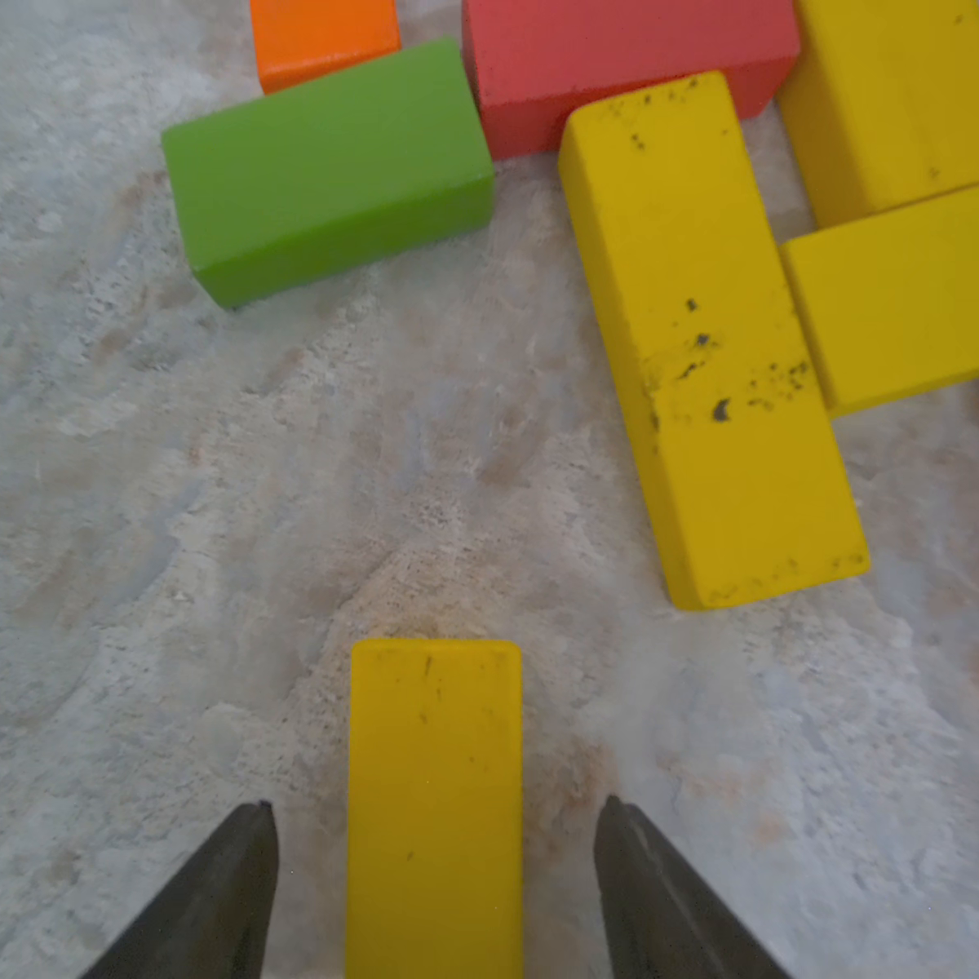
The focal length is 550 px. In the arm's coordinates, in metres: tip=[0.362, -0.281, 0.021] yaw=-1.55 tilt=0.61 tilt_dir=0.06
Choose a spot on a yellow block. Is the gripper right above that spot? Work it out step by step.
Yellow block: pixel (436, 720)
Where the gripper would land: (438, 822)
Gap right in the picture: about -0.001 m
Gap up in the picture: about 0.017 m
Picture right, in the arm's axes = (cos(yaw), sin(yaw)) = (cos(-1.55), sin(-1.55)) = (0.021, -1.000)
Picture up, in the arm's axes = (-sin(yaw), cos(yaw)) = (1.000, 0.021)
Move = gap right * picture right + gap up * picture up = -0.001 * (0.021, -1.000) + 0.017 * (1.000, 0.021) = (0.017, 0.001) m
New position = tip + move = (0.362, -0.281) + (0.017, 0.001) = (0.379, -0.280) m
Distance to move = sqrt(0.017^2 + 0.001^2) = 0.017 m
Lined up (within 0.02 m)? 0.017 < 0.02, so yes
